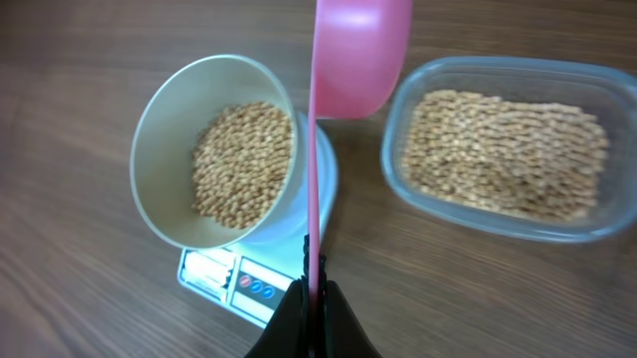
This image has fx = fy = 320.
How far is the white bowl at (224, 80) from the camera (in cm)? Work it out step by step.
Actual size ≈ 16.1 cm
Opposite edges: (178, 72), (248, 233)
Size in pixels = √((248 − 178)² + (233 − 72)²) = 176 px
Distance = focal length × actual size ÷ size in pixels = 320 × 16.1 ÷ 176 = 29.3 cm
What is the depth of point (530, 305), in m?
0.256
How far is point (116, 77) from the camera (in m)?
0.482
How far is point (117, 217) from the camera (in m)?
0.435
